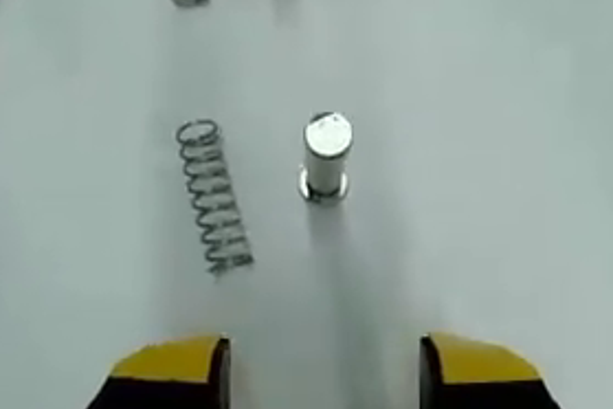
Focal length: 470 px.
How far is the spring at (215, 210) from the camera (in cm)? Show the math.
Physical span ≈ 5.5 cm
Edge pixels: (193, 122), (231, 269)
Apparent span = √((231 - 193)² + (269 - 122)²) = 152 px
Depth = focal length × physical span / apparent span = 470 × 5.5 / 152 = 17.0 cm
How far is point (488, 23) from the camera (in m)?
0.19
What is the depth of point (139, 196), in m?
0.16
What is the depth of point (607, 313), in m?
0.15
